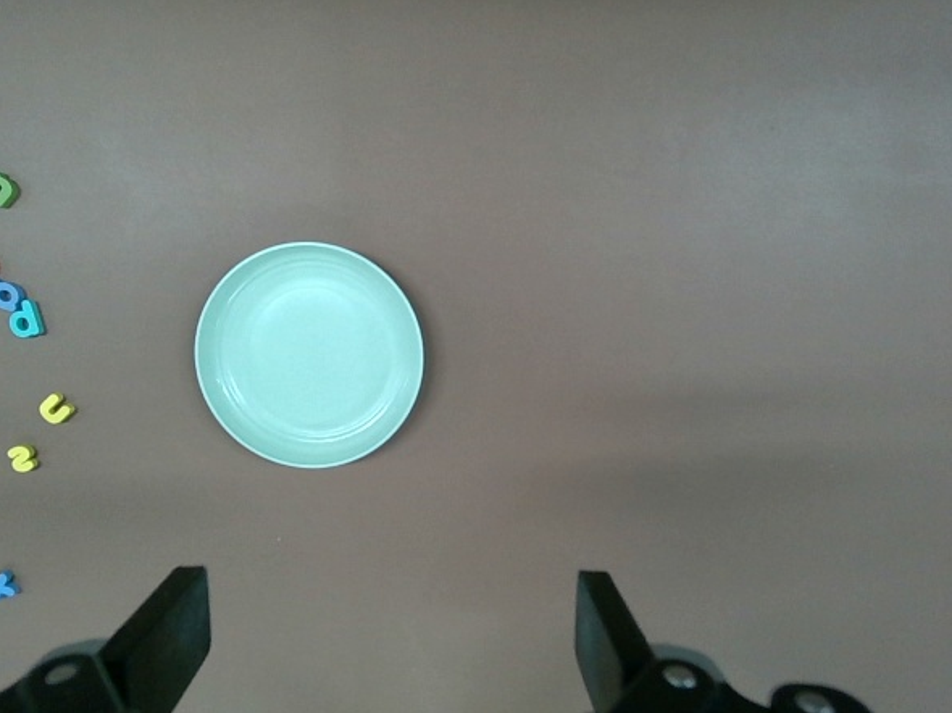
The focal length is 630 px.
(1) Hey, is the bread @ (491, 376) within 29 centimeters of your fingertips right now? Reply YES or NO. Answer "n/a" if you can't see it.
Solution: n/a
